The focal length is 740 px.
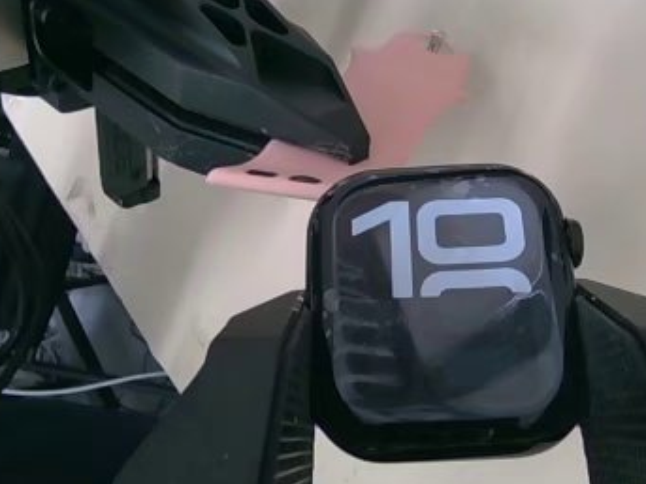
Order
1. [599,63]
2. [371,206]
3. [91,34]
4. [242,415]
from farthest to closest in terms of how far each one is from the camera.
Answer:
[599,63]
[91,34]
[371,206]
[242,415]

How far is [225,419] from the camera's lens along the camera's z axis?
2.75 inches

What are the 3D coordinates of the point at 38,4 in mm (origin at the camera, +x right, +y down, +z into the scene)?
(-50, -42, 132)

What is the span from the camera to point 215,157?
120 millimetres

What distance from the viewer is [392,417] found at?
0.278 ft

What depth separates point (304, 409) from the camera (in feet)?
0.273

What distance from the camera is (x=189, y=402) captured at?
7.4cm

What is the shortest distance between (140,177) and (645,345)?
133 mm

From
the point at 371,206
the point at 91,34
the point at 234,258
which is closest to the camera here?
the point at 371,206

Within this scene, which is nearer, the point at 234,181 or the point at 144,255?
the point at 234,181

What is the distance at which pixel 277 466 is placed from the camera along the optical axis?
0.065 metres

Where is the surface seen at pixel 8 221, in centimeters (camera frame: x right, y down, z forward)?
(-12.5, -0.8, 30.1)

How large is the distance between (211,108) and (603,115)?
0.096 m

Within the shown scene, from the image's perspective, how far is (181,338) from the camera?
30.2 cm

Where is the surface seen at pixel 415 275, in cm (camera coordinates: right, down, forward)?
(1.1, 0.4, 9.2)

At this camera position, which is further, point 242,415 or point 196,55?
point 196,55

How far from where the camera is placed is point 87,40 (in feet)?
0.423

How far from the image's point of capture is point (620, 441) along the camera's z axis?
0.079 meters

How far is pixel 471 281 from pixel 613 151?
9.0 cm

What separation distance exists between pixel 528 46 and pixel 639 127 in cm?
4.0

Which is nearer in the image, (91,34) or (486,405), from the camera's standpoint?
(486,405)

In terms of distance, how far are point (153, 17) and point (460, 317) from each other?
0.069m
